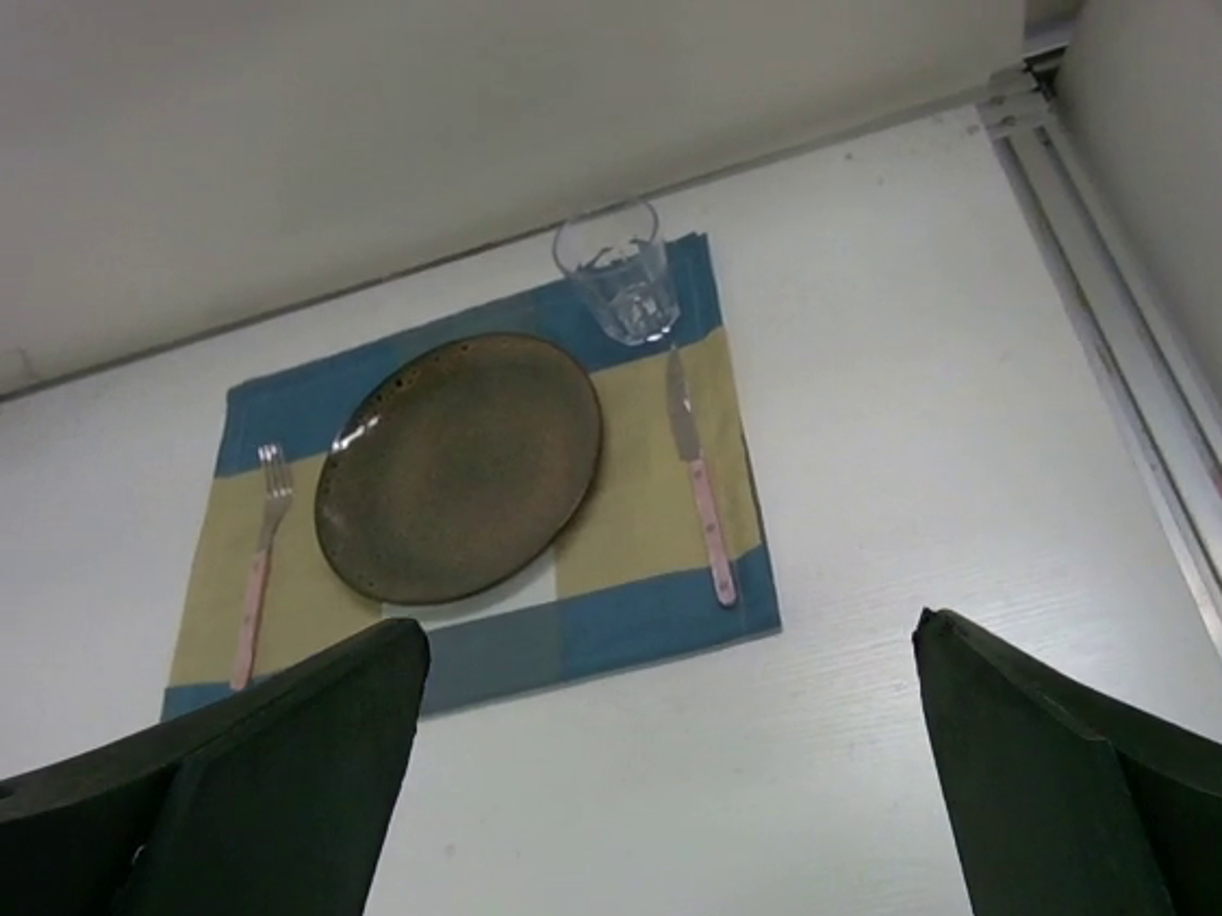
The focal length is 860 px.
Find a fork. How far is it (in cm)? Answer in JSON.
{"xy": [272, 459], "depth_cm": 73.7}
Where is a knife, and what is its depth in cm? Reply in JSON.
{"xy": [678, 393], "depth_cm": 65.0}
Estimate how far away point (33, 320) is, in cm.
84.3
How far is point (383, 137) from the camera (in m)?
0.72
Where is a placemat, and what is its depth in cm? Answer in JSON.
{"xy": [619, 595], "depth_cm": 58.0}
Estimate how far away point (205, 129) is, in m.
0.69
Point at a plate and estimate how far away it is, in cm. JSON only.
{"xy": [461, 469], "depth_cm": 66.7}
